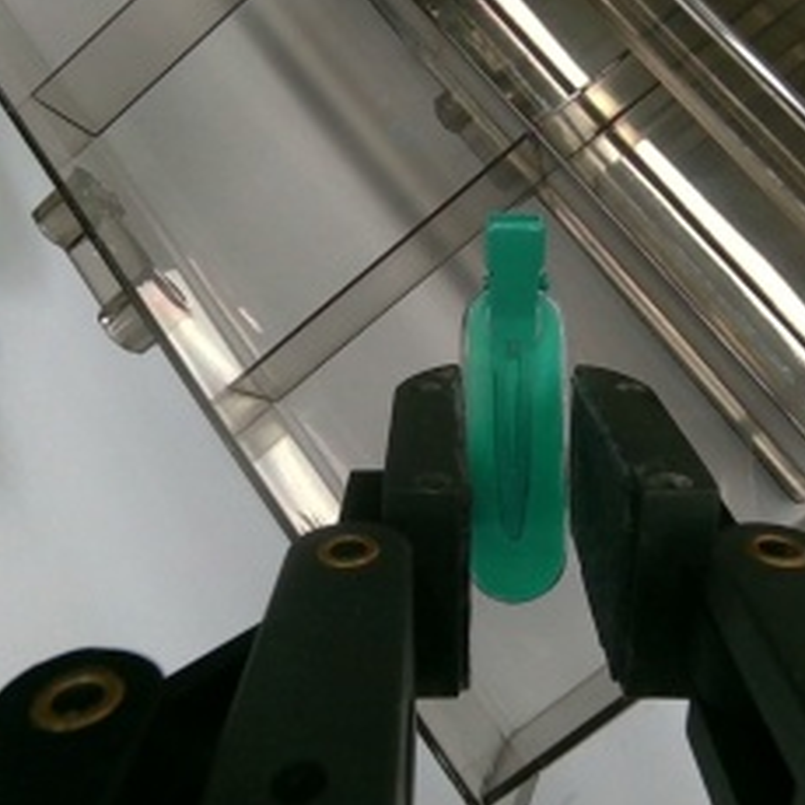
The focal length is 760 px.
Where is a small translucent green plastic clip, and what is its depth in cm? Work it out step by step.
Location: (512, 323)
Endpoints: (514, 215), (514, 600)
Size in the image = 600 - 215 = 385 px
Actual size ≈ 4.9 cm
Distance from the camera = focal length * actual size / size in the image = 760 * 4.9 / 385 = 9.7 cm
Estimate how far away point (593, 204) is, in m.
0.204
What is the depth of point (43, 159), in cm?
12.8
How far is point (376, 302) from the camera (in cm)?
13.1
